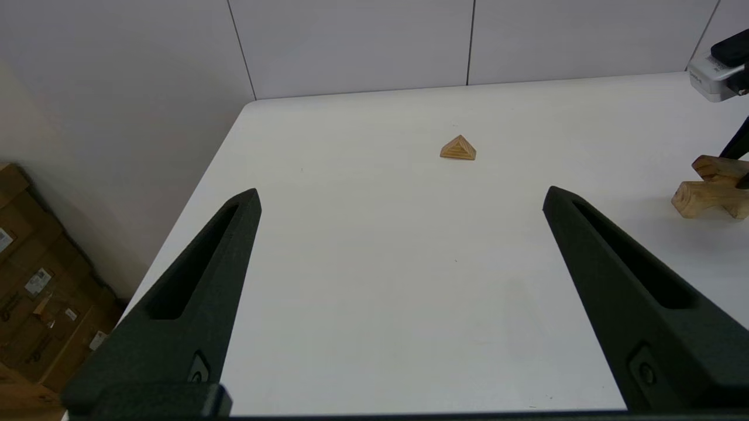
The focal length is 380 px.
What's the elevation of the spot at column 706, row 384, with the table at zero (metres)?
It's 0.222 metres up.
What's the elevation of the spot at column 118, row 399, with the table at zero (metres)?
It's 0.233 metres up.
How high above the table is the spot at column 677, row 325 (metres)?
It's 0.222 metres up.
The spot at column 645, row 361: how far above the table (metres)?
It's 0.211 metres up.
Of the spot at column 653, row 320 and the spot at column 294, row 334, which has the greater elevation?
The spot at column 653, row 320 is higher.
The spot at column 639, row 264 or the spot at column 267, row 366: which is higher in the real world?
It's the spot at column 639, row 264.
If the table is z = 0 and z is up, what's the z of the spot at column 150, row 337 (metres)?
It's 0.231 metres up.
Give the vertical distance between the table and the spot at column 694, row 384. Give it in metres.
Its height is 0.221 metres.
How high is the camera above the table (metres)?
It's 0.287 metres up.
